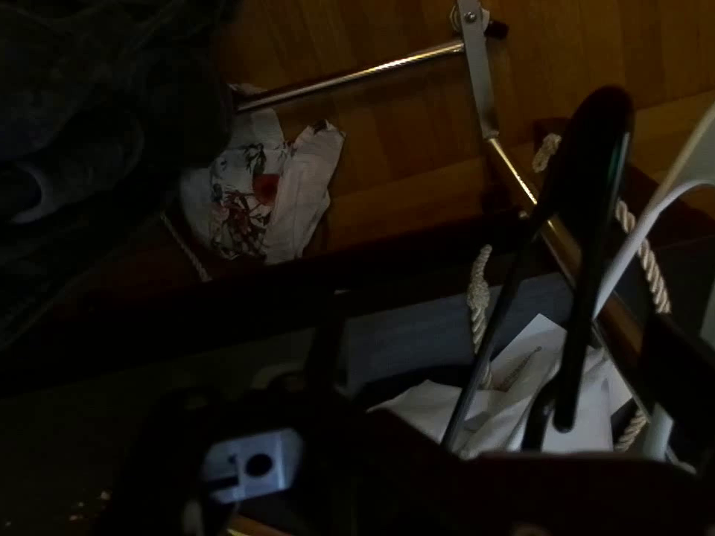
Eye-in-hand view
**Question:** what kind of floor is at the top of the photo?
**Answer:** brown wooden floor

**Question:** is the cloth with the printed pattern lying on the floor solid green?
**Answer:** no, it's a whitish cloth with a dark and red print on it.

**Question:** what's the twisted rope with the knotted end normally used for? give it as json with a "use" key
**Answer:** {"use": "tying, hanging or carrying things"}

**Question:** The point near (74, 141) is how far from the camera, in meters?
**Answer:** 0.499 meters

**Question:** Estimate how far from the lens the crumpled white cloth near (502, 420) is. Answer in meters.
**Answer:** 0.467 meters

